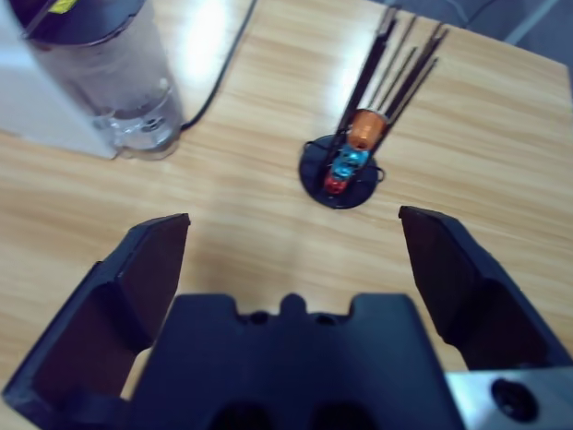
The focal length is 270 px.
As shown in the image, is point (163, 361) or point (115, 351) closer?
point (163, 361)

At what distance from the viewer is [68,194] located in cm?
33.4

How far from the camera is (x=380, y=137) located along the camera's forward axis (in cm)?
26.1

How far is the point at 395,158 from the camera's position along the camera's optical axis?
0.40 m

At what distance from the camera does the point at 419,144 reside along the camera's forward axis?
0.41 metres

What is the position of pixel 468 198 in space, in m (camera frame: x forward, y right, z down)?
(0.385, 0.258, -0.023)

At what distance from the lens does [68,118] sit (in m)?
0.28

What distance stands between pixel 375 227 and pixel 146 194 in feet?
0.96

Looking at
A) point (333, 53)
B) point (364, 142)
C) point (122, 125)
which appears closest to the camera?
point (364, 142)

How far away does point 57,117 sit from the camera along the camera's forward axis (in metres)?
0.29

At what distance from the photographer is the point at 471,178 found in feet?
1.30

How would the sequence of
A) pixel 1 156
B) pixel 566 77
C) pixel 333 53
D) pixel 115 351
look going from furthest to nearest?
pixel 566 77
pixel 333 53
pixel 1 156
pixel 115 351

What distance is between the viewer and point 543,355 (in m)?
0.05

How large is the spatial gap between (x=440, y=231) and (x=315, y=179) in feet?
0.93

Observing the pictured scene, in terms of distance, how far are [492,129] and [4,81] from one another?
0.61 m

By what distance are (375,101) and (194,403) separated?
0.46m

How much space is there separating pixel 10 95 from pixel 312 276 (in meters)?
0.36

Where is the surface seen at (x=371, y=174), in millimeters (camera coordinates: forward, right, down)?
(370, 114, -54)

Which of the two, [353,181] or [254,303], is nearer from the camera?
[254,303]

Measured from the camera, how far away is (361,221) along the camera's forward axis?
36.0 centimetres

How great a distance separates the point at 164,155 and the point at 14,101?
0.15 m

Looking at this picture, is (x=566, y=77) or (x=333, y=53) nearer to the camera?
(x=333, y=53)

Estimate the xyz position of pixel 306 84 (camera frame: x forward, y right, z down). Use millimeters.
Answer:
(426, 31, -198)
